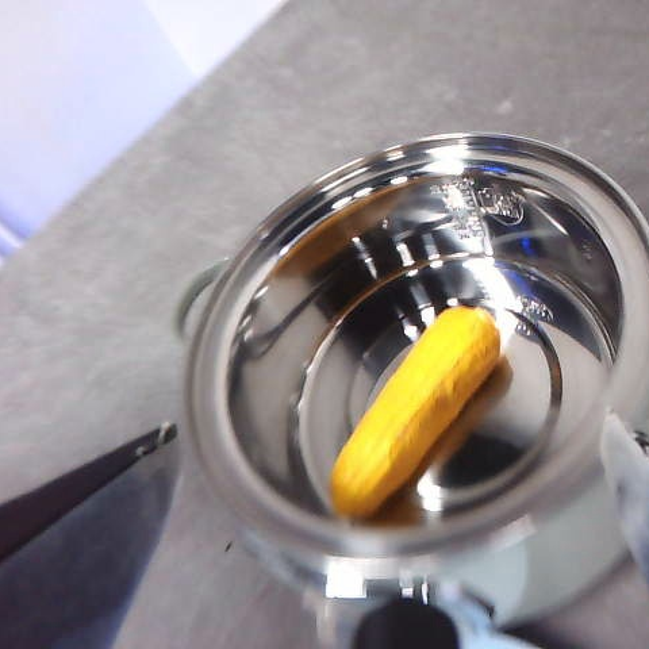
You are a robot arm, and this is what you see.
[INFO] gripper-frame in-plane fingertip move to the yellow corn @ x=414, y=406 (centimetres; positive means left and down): [-0.9, 8.5]
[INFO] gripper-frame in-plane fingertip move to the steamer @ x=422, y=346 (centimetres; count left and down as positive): [-1.4, 6.3]
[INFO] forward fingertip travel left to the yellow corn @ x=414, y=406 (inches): 6.6
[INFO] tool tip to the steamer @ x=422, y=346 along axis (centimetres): 19.6
